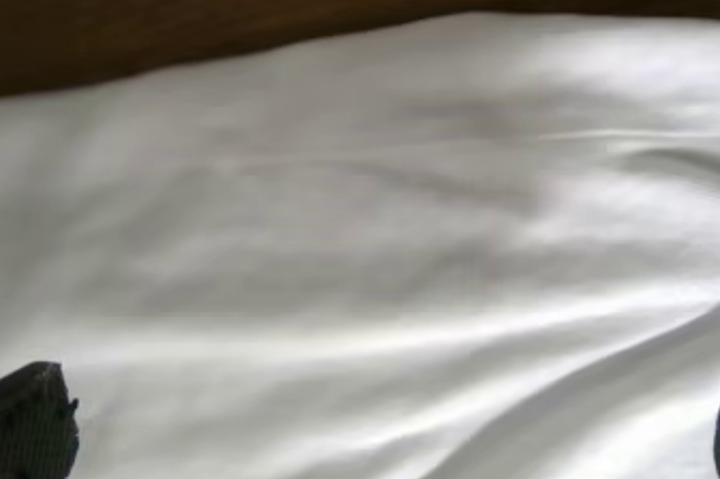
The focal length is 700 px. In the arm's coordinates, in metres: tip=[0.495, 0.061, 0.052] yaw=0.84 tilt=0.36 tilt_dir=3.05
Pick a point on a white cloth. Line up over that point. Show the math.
White cloth: pixel (404, 264)
Where the gripper would land: (453, 274)
Error right in the image ≈ -0.011 m
Error up in the image ≈ 0.001 m
Image right, in the arm's axes = (cos(yaw), sin(yaw)) = (cos(0.84), sin(0.84)) = (0.667, 0.745)
Image up, in the arm's axes = (-sin(yaw), cos(yaw)) = (-0.745, 0.667)
Move = error right × image right + error up × image up = -0.011 × (0.667, 0.745) + 0.001 × (-0.745, 0.667) = (-0.008, -0.008) m
New position = tip + move = (0.495, 0.061) + (-0.008, -0.008) = (0.487, 0.053) m
Length of the move = √((-0.008)² + (-0.008)²) = 0.011 m
Lined up before the move (within 0.02 m)? 0.011 < 0.02, so yes
